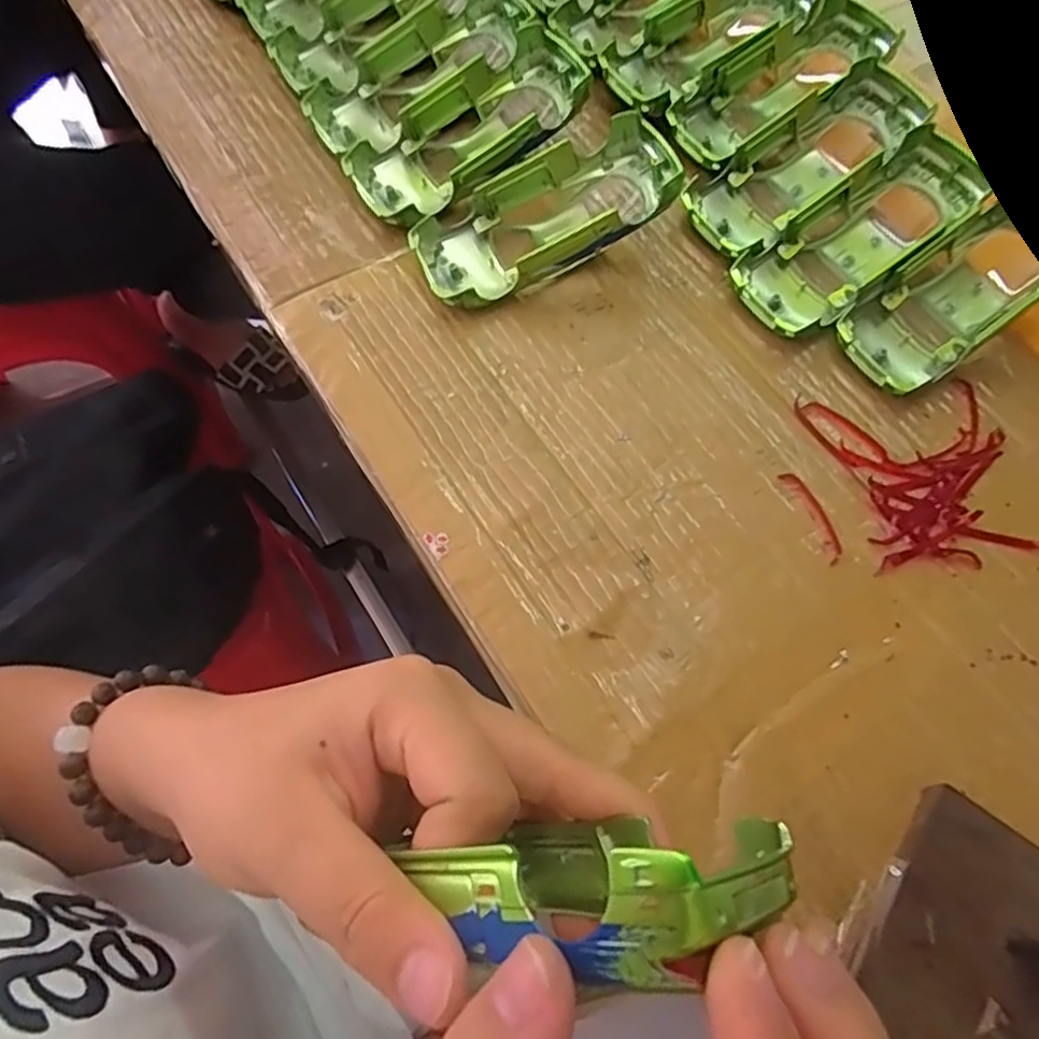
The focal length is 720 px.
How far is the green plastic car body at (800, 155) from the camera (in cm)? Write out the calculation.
Endpoints: (699, 235), (916, 89)
Physical size ~ 14.1 cm
Apparent size = sqrt((916 - 699)**2 + (235 - 89)**2) = 262 px
Depth = focal length * physical size / apparent size = 720 * 14.1 / 262 = 38.7 cm
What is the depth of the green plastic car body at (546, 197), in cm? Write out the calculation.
Endpoints: (430, 289), (669, 143)
Physical size ~ 13.8 cm
Apparent size = sqrt((669 - 430)**2 + (289 - 143)**2) = 280 px
Depth = focal length * physical size / apparent size = 720 * 13.8 / 280 = 35.5 cm
